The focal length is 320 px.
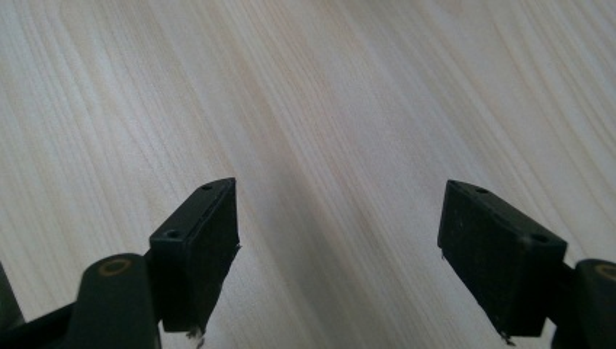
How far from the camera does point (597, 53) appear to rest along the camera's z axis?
159 millimetres

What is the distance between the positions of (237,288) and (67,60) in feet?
0.440

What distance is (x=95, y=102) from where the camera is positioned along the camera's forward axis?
0.147 metres

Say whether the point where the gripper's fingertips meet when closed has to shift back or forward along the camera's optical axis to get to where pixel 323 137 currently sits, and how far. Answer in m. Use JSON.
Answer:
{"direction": "forward", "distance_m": 0.037}

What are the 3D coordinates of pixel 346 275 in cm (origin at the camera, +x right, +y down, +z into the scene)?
(1.8, 4.6, 14.2)

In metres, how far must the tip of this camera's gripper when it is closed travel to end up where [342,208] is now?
0.035

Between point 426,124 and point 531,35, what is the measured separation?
7.3cm

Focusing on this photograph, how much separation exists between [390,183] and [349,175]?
0.77 inches

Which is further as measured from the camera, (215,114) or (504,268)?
(215,114)

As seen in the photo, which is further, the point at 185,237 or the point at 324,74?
the point at 324,74

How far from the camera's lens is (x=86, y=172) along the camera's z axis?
0.469 ft

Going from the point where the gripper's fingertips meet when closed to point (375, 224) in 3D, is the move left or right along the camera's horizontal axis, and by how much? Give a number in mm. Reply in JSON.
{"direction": "right", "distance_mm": 22}

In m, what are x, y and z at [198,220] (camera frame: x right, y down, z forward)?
(-0.025, 0.011, 0.073)

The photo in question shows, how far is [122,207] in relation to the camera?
142 millimetres

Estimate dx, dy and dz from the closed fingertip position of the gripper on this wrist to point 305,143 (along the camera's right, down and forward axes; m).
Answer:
(-0.010, -0.021, 0.036)

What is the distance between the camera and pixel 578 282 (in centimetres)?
6.0

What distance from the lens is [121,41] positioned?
15.1 centimetres

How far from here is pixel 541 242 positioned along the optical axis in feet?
0.211

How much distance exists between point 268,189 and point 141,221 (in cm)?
5.8

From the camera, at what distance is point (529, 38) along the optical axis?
0.522ft

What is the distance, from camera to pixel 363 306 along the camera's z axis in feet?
0.462

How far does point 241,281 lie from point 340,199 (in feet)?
0.188

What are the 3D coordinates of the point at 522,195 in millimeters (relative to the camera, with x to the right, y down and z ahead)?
(103, 10, 150)

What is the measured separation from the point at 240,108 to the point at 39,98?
93mm
